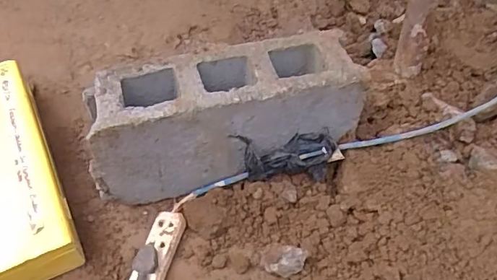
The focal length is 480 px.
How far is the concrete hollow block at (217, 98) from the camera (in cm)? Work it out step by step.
Opposite edges: (87, 142), (365, 94)
Real size ≈ 42.5 cm
Size in pixels = sqrt((365 - 87)^2 + (142 - 94)^2) = 282 px
Depth = focal length * real size / size in pixels = 480 * 42.5 / 282 = 72.3 cm
